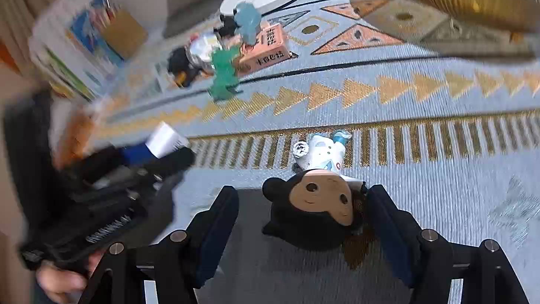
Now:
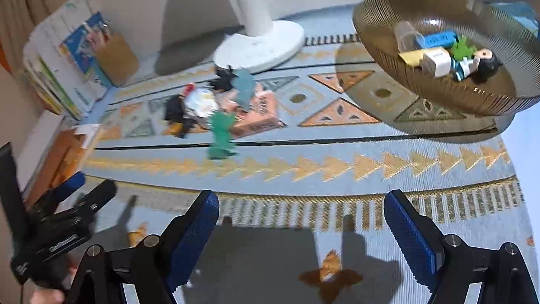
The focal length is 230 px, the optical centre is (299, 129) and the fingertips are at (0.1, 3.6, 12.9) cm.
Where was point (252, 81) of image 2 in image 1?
[256, 14]
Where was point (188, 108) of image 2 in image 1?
[192, 55]
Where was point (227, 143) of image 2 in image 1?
[230, 78]
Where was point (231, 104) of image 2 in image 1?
[236, 42]
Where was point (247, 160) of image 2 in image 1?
[254, 96]
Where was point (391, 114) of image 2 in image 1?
[416, 35]
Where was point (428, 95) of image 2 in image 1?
[457, 10]
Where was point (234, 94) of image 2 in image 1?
[240, 35]
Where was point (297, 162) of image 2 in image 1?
[311, 90]
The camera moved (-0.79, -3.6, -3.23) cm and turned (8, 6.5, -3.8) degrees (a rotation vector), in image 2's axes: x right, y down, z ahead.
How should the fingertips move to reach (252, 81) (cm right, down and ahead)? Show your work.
Match in image 1: (256, 14)
Lens distortion: too large to triangulate
Depth ≈ 24.3 cm
Right of the camera ≈ -5.2 cm
Down from the camera ≈ -5.2 cm
Offset = (right, down, depth) - fingertips = (-5.2, -5.2, 24.3) - (0.1, 3.6, 12.9) = (-5.3, -8.8, 11.4) cm
Between the fingers? no
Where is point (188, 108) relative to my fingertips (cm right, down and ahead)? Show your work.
Match in image 1: (192, 55)
Lens distortion: too large to triangulate
Depth ≈ 26.9 cm
Right of the camera ≈ -14.3 cm
Down from the camera ≈ -2.7 cm
Offset = (right, down, depth) - fingertips = (-14.3, -2.7, 26.9) - (0.1, 3.6, 12.9) = (-14.4, -6.3, 14.0) cm
Between the fingers? no
